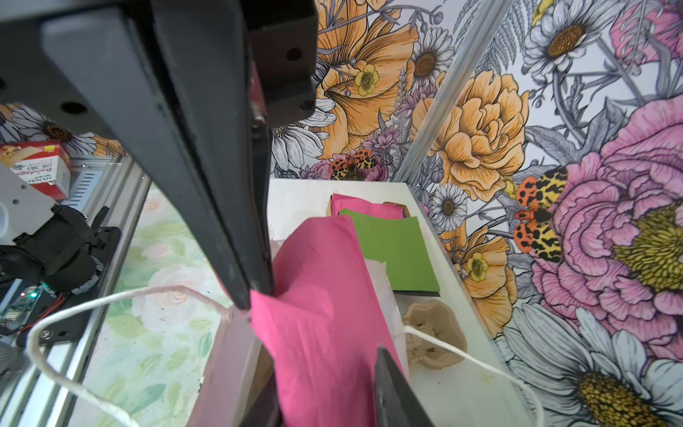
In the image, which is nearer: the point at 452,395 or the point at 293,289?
the point at 293,289

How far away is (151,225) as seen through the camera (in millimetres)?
495

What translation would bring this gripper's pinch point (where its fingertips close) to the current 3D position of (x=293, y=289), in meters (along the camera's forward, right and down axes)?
(-0.008, -0.014, -0.029)

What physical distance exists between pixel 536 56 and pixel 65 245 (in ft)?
2.653

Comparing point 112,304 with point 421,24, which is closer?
point 112,304

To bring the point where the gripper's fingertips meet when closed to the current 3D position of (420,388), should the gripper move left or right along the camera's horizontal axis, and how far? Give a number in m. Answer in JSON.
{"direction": "right", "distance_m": 0.152}

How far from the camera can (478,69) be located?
561mm

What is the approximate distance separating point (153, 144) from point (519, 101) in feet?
2.048

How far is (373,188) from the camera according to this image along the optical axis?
72.6 centimetres

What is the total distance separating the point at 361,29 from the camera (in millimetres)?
494

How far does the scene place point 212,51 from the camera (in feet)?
0.202

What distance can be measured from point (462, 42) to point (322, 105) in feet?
1.140

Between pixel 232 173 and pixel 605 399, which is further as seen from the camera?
pixel 605 399

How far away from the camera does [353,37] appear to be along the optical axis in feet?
1.644

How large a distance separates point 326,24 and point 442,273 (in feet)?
1.886

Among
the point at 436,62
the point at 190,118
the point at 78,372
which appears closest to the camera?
the point at 190,118

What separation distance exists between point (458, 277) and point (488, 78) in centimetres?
44.3

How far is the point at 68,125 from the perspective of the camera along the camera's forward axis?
3.55 inches

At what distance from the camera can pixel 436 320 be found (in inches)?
18.27

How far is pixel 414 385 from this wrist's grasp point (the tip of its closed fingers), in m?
0.415

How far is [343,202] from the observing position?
589 mm

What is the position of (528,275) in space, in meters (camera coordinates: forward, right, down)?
(0.463, 0.376, 0.090)

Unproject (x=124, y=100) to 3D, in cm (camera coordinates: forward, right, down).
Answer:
(5.8, -5.1, -2.9)

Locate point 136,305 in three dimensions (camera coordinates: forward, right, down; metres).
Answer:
(0.401, -0.333, 0.124)

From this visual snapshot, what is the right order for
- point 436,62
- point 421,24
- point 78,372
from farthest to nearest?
1. point 436,62
2. point 421,24
3. point 78,372

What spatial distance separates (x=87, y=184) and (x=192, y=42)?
26.83 inches

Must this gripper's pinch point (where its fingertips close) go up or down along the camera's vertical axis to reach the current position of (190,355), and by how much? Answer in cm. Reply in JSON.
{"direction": "down", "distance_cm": 13.9}
